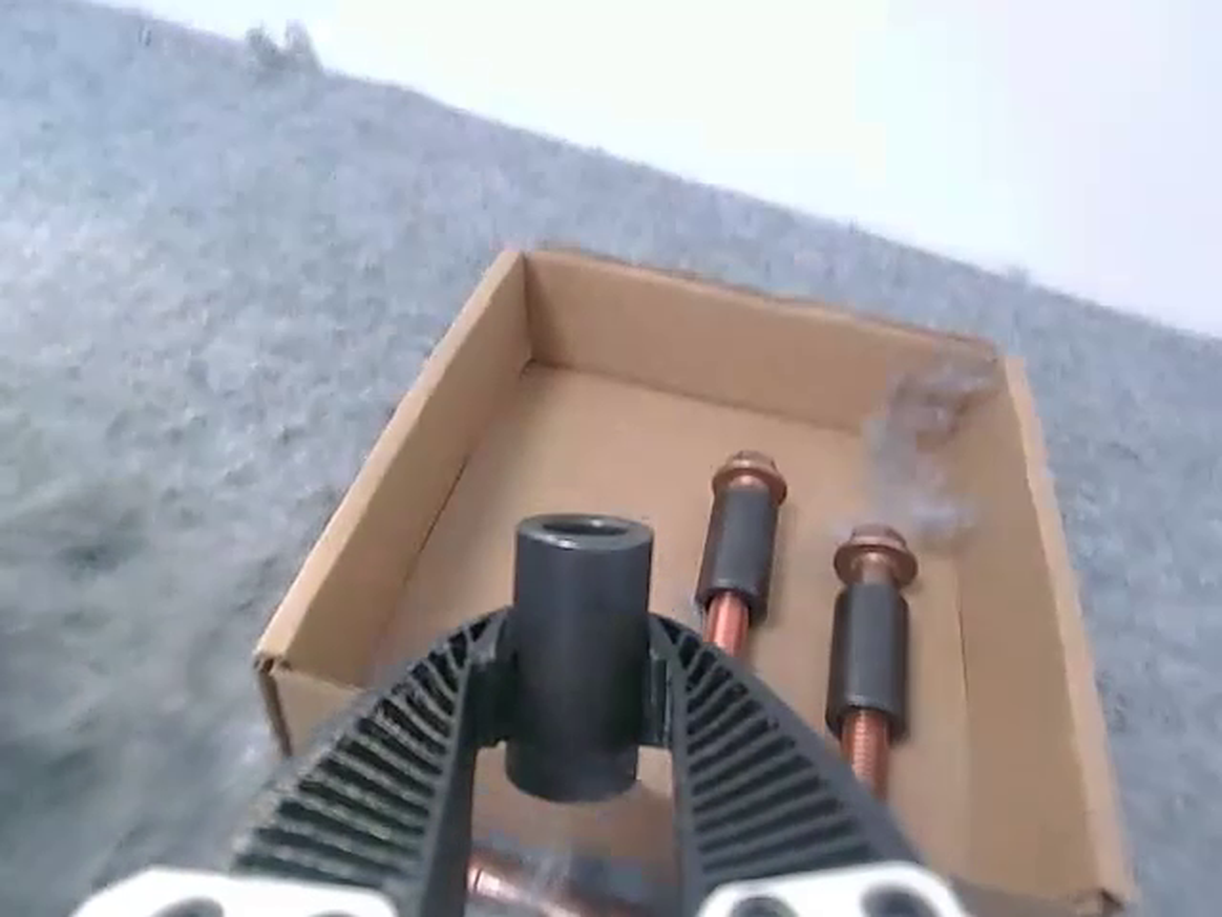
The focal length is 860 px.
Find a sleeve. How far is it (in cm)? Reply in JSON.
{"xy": [577, 717], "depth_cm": 11.2}
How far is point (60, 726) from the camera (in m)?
0.180
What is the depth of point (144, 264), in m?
0.308
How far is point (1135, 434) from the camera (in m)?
0.300
